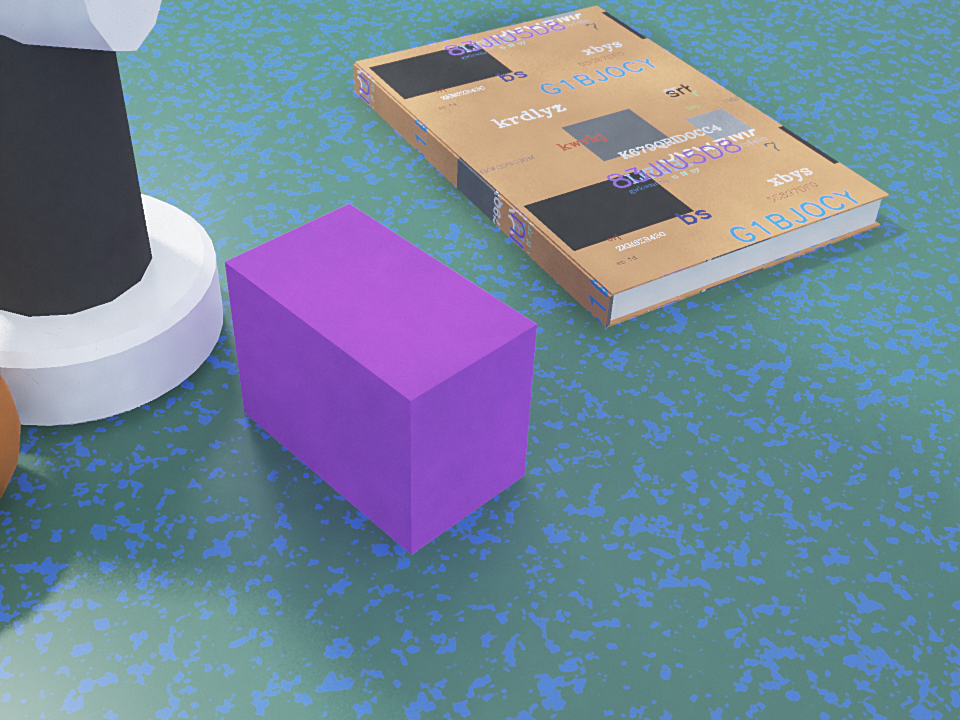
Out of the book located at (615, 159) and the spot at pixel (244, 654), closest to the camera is the spot at pixel (244, 654).
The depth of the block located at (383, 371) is 14.0 inches.
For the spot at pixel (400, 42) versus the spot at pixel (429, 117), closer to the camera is the spot at pixel (429, 117).
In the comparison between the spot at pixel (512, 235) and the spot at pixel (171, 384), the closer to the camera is the spot at pixel (171, 384).
